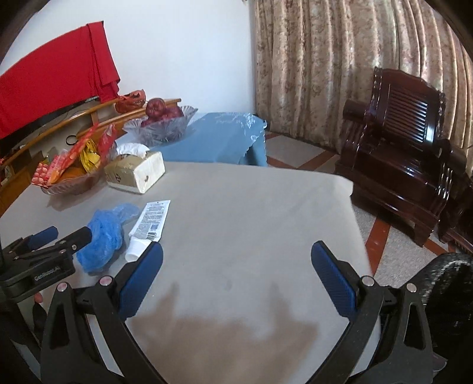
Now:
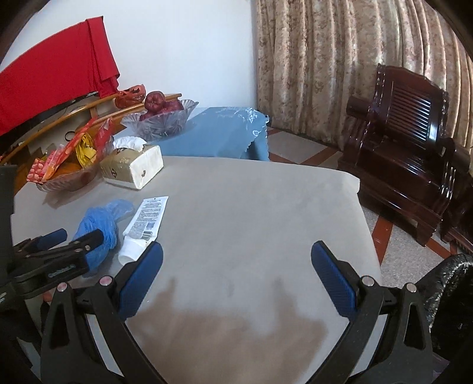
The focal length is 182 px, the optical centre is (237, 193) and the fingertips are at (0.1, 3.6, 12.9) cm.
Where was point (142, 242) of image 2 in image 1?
[147, 242]
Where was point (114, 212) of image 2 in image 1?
[121, 215]
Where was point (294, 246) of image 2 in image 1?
[290, 248]
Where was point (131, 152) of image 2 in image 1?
[135, 159]
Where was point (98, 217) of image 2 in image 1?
[104, 220]
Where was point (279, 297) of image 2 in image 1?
[276, 297]
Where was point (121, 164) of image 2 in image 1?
[125, 170]
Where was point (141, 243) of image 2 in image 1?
[146, 243]
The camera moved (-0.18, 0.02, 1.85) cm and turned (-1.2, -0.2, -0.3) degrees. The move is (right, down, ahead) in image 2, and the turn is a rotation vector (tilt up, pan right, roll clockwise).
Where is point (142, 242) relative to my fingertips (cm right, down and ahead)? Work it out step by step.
Match in image 1: (147, 242)
Lens distortion: too large to triangulate
Estimated depth ≈ 18.1 cm
Right of the camera ≈ -10.7 cm
Down from the camera ≈ 5.5 cm
Offset = (right, down, depth) - fingertips = (-10.7, 5.5, 18.1) - (0.1, 3.6, 12.9) = (-10.8, 1.9, 5.2) cm
Would closing now pinch that exact spot? no
